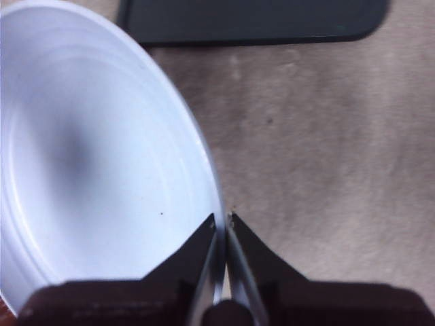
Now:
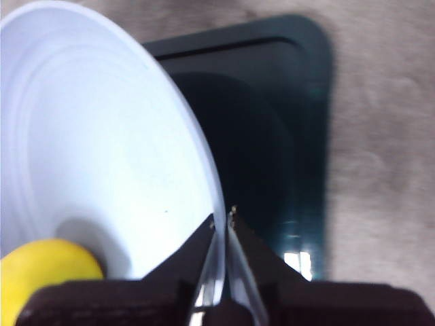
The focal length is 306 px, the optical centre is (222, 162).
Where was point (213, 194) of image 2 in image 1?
moved
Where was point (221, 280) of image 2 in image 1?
moved
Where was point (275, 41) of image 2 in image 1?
out of view
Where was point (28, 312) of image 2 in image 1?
on the gripper
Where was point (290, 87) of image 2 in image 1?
out of view
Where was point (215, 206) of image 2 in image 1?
moved
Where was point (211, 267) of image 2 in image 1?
on the gripper
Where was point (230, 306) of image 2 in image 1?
on the gripper
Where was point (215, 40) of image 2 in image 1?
out of view
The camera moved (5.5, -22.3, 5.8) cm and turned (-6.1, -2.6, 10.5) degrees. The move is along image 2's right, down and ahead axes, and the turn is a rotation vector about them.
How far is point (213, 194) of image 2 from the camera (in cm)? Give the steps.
In image 1: it moved, so can't triangulate
Estimated depth ≈ 11.3 cm
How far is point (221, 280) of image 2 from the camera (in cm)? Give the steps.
In image 1: it moved, so can't triangulate
Estimated depth ≈ 11.3 cm
